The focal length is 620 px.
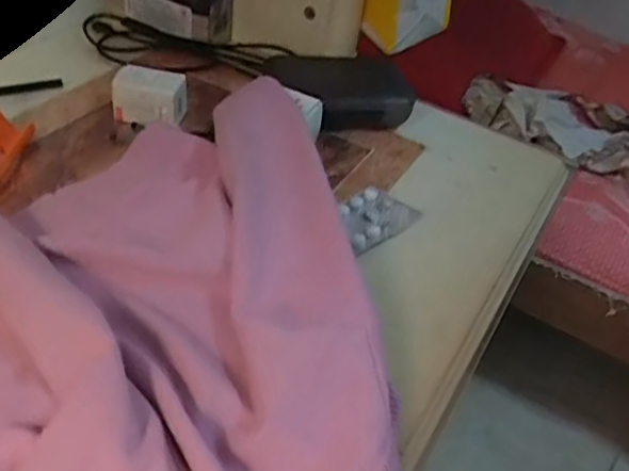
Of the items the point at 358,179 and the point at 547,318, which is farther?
the point at 547,318

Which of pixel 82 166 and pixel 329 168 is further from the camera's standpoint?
pixel 329 168

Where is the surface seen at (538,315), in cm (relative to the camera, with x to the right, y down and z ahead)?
(43.1, 15.5, 119.0)

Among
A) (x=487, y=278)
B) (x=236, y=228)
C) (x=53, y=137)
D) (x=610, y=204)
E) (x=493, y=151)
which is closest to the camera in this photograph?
(x=236, y=228)

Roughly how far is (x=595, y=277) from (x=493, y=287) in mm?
670

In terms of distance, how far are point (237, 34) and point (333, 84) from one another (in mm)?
139

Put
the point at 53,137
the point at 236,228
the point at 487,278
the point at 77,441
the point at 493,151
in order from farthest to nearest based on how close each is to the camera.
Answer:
the point at 493,151 > the point at 53,137 > the point at 487,278 > the point at 236,228 > the point at 77,441

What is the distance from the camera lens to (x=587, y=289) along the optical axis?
3.589 ft

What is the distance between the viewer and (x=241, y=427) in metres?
0.36

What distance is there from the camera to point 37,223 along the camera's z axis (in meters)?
0.48

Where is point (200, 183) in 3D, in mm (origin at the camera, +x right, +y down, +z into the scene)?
(-92, -42, 503)

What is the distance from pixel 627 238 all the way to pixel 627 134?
34.9 centimetres

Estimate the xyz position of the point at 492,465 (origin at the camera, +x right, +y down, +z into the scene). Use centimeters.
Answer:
(35.1, 45.4, 122.5)

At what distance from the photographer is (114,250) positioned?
458 millimetres

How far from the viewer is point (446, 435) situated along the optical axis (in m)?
1.23

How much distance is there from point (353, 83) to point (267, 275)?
0.37m

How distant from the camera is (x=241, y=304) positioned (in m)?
0.42

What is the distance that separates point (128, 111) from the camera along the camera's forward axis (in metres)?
0.60

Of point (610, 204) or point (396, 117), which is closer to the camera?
point (396, 117)

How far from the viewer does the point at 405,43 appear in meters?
0.63

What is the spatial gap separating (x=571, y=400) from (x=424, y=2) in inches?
38.76

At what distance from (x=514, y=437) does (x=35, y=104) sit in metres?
1.06

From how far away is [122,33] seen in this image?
74.6 centimetres
